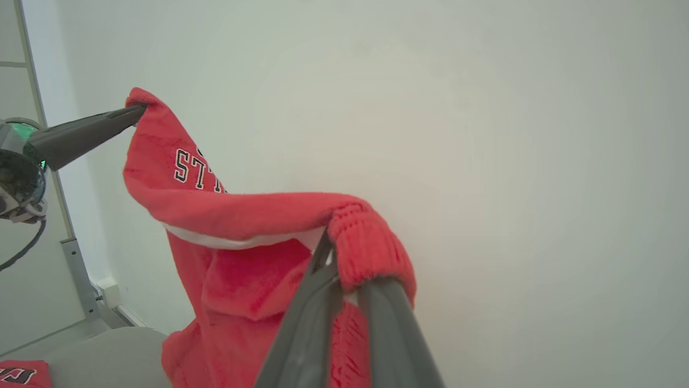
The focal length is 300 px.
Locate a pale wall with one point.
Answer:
(518,131)

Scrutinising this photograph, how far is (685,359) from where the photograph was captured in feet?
0.716

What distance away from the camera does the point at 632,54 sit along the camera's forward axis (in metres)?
0.228

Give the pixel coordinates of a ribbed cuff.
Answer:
(367, 247)

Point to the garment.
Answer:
(235, 272)

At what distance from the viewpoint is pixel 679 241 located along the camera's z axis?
225 millimetres

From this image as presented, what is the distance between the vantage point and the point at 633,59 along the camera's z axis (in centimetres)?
22.8
